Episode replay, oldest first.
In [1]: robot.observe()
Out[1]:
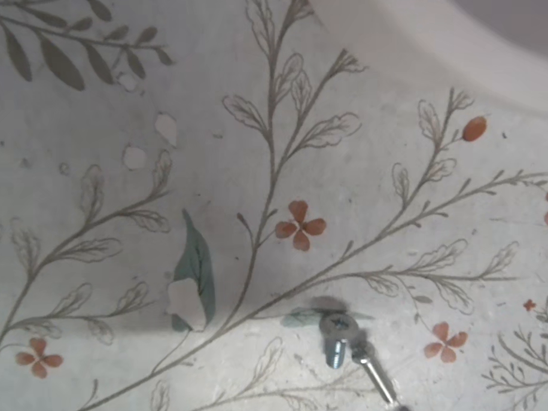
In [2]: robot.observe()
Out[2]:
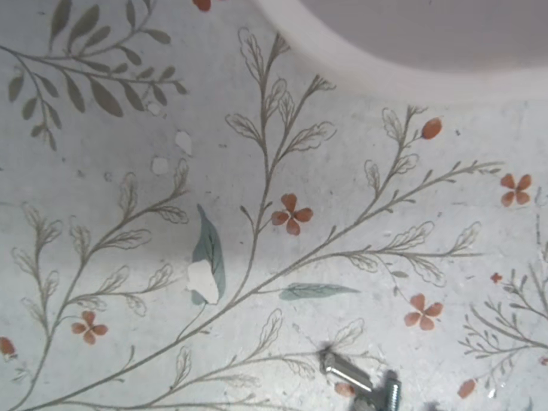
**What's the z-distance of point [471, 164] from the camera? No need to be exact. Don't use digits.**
fourteen centimetres

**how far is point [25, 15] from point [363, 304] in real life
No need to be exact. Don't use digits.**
fifteen centimetres

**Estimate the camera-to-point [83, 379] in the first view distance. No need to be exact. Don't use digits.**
thirteen centimetres

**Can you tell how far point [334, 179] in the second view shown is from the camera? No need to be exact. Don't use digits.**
fifteen centimetres

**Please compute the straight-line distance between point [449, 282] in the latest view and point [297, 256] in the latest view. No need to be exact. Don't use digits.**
six centimetres

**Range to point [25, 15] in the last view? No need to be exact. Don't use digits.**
fourteen centimetres

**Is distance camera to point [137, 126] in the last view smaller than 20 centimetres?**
yes

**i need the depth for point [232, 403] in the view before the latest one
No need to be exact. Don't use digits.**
thirteen centimetres

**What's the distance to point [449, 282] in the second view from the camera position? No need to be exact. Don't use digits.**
fifteen centimetres

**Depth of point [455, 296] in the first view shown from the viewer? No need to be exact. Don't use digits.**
twelve centimetres

